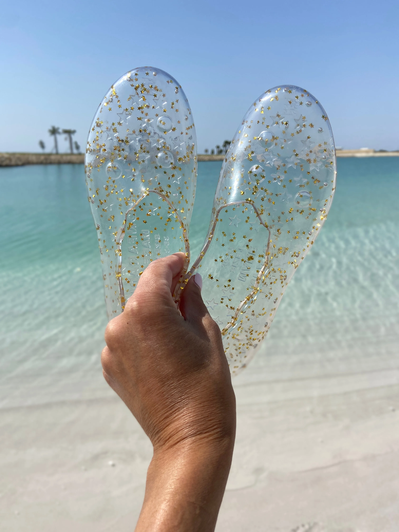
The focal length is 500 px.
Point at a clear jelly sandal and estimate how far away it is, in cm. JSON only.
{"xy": [265, 215], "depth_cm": 39.2}
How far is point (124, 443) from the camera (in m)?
0.530
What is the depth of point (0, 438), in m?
0.544
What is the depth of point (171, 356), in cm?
25.7
